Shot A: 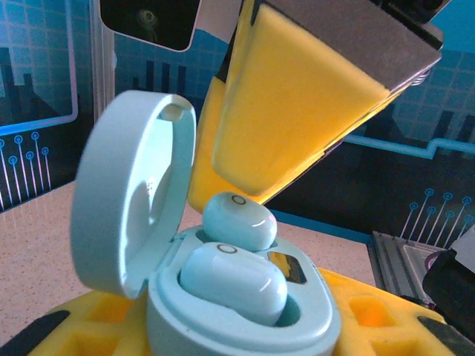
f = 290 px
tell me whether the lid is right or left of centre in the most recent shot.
Left
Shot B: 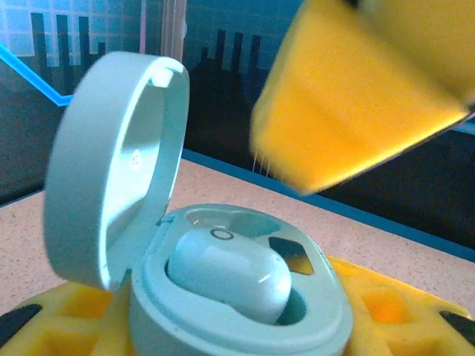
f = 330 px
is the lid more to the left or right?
Left
